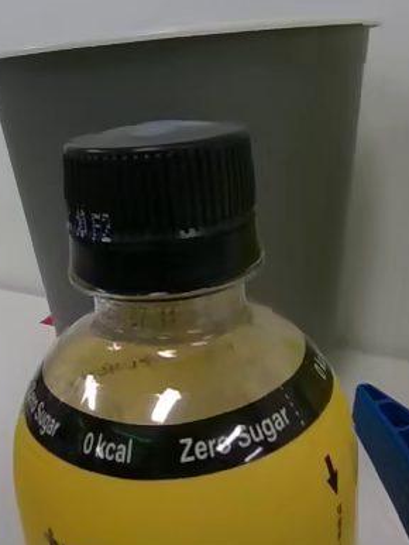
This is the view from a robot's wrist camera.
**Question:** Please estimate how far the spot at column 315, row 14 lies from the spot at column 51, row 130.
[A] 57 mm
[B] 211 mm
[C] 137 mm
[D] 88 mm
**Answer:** B

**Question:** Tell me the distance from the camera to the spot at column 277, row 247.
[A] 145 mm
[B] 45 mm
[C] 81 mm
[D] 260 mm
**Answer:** D

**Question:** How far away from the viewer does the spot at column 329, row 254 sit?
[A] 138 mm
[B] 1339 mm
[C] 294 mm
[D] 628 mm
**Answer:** C

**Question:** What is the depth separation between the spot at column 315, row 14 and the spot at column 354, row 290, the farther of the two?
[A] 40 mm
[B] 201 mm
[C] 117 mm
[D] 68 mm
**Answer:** D

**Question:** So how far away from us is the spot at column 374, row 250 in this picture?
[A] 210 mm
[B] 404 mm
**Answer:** B

